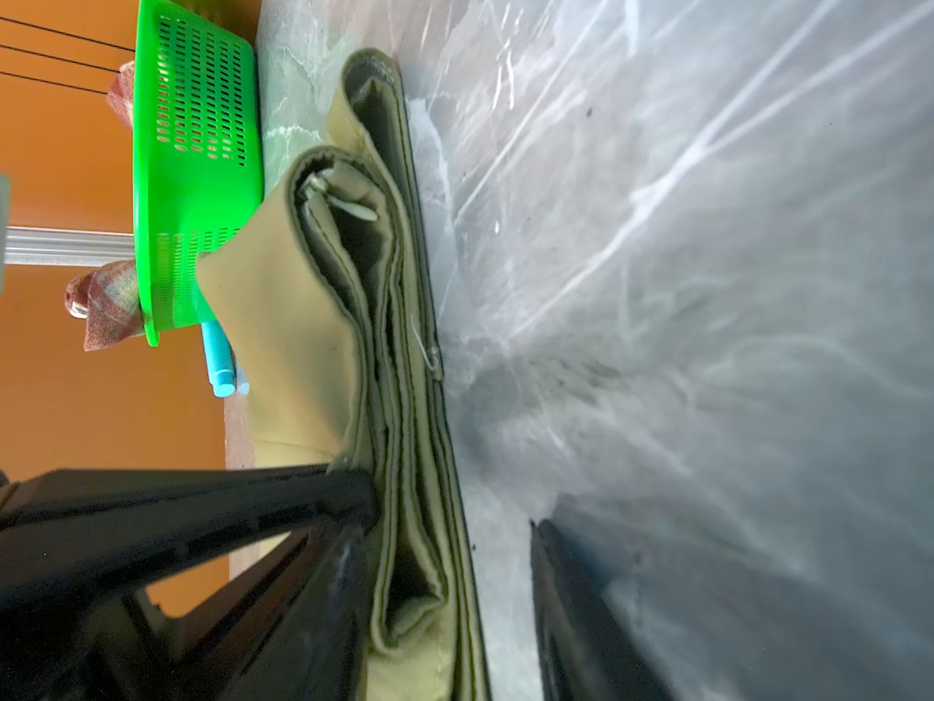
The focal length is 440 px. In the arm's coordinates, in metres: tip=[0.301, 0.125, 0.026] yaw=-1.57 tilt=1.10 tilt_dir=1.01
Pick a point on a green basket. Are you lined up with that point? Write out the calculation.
Green basket: pixel (198, 159)
Spot straight below the gripper: (518, 521)
Error right in the picture ≈ -0.343 m
Error up in the picture ≈ 0.162 m
Picture right, in the arm's axes = (cos(yaw), sin(yaw)) = (cos(-1.57), sin(-1.57)) = (0.001, -1.000)
Picture up, in the arm's axes = (-sin(yaw), cos(yaw)) = (1.000, 0.001)
Move = error right × picture right + error up × picture up = -0.343 × (0.001, -1.000) + 0.162 × (1.000, 0.001) = (0.162, 0.343) m
New position = tip + move = (0.301, 0.125) + (0.162, 0.343) = (0.463, 0.468) m
Distance to move = √(0.162² + 0.343²) = 0.379 m
Lined up (within 0.02 m)? 0.379 ≥ 0.02, so no
